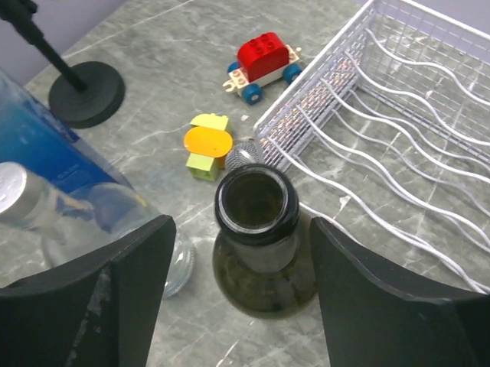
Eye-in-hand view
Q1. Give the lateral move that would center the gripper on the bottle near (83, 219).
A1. About 11.2 cm left.

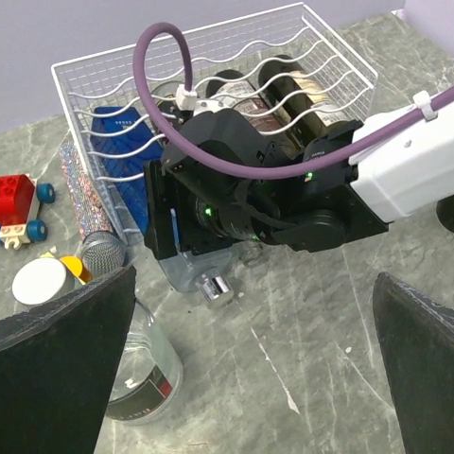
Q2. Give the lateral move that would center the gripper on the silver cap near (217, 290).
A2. About 5.6 cm left.

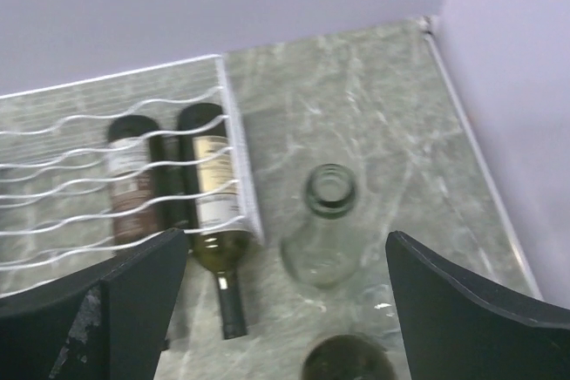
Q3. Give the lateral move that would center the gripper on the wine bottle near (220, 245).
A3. About 8.4 cm left.

